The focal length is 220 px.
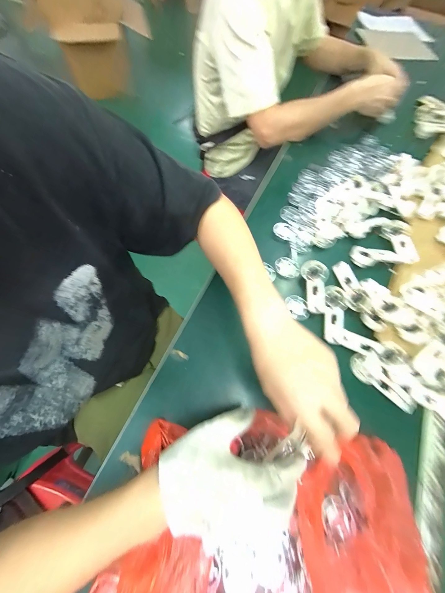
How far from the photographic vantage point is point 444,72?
0.760 meters

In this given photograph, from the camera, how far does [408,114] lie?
667 millimetres

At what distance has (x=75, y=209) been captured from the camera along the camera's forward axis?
21.9cm

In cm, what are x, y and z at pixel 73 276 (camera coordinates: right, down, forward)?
(-18.2, -2.5, 27.4)

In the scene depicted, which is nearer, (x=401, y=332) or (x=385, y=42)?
(x=401, y=332)

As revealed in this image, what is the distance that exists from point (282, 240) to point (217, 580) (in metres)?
0.500

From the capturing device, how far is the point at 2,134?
15.5 cm

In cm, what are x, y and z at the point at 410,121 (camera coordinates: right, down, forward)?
(56.4, -52.7, 67.2)

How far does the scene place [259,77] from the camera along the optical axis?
52.7 centimetres

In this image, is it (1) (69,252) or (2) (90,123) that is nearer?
(2) (90,123)

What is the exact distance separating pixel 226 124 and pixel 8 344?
831mm

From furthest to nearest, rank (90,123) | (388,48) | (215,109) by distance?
(388,48) > (215,109) > (90,123)

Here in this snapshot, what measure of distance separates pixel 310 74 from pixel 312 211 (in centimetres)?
65.9

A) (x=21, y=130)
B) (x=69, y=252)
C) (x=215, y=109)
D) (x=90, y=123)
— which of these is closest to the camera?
(x=21, y=130)

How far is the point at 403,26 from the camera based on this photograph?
86.7 cm

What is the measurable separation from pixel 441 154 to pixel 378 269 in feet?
1.310

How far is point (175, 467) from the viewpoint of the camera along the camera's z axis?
222 mm

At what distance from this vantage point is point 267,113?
0.553 metres

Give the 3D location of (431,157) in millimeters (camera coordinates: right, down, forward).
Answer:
(521, -346, 557)

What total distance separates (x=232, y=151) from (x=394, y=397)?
2.746 ft

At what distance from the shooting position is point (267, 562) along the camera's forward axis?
0.247 m

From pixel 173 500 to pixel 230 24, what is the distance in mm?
838

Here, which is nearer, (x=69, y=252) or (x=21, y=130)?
(x=21, y=130)
